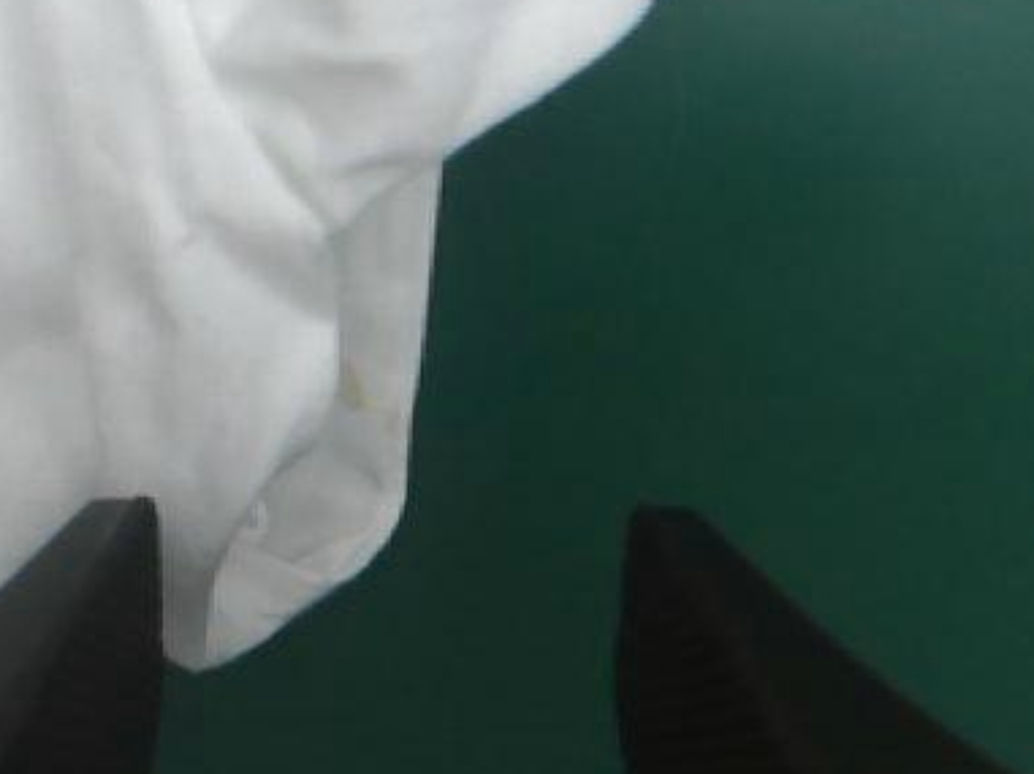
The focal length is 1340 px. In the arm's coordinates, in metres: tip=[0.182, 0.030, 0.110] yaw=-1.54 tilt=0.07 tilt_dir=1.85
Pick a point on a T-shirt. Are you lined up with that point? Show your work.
T-shirt: at (299, 539)
Going straight down, the gripper lands at: (405, 423)
Error right in the picture ≈ -0.011 m
Error up in the picture ≈ -0.013 m
Picture right, in the arm's axes = (cos(yaw), sin(yaw)) = (cos(-1.54), sin(-1.54)) = (0.031, -1.000)
Picture up, in the arm's axes = (-sin(yaw), cos(yaw)) = (1.000, 0.031)
Move = error right * picture right + error up * picture up = -0.011 * (0.031, -1.000) + (-0.013) * (1.000, 0.031) = (-0.013, 0.011) m
Target = tip + move = (0.182, 0.030) + (-0.013, 0.011) = (0.169, 0.041) m
Distance to move = sqrt((-0.013)^2 + 0.011^2) = 0.017 m
Lined up (within 0.02 m)? 0.017 < 0.02, so yes
